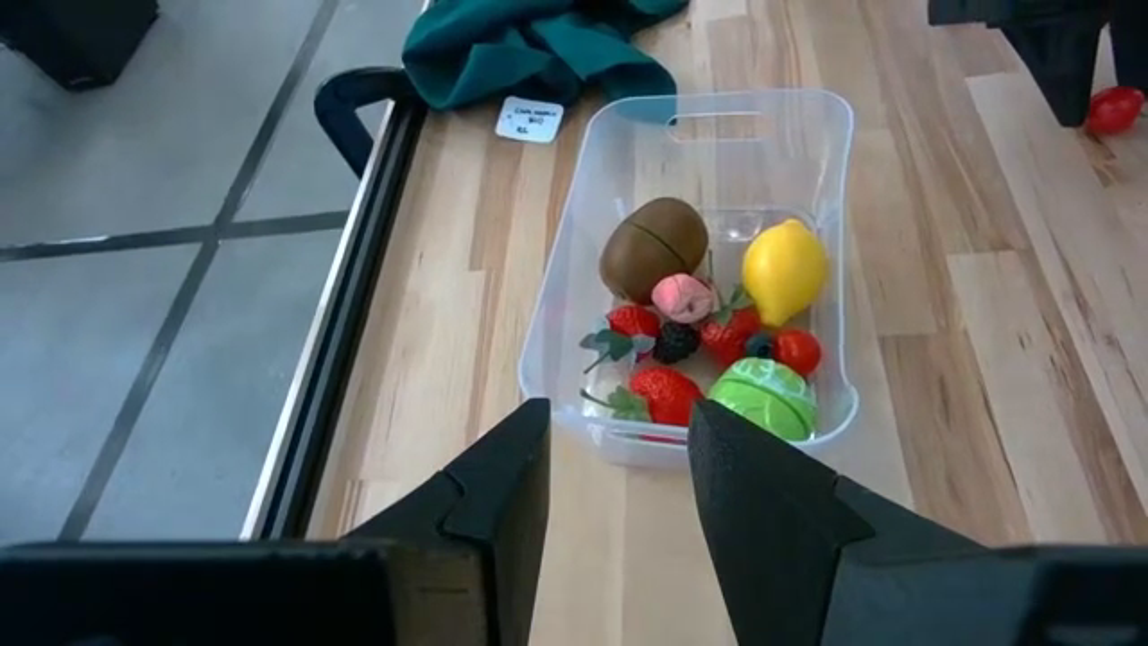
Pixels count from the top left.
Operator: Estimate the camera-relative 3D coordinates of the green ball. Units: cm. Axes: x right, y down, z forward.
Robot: (7.8, 2.8, 24.6)
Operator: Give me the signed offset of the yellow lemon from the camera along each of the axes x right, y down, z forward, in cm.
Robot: (10.4, -3.0, 29.0)
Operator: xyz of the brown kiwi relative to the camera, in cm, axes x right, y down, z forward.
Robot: (4.1, -4.5, 31.4)
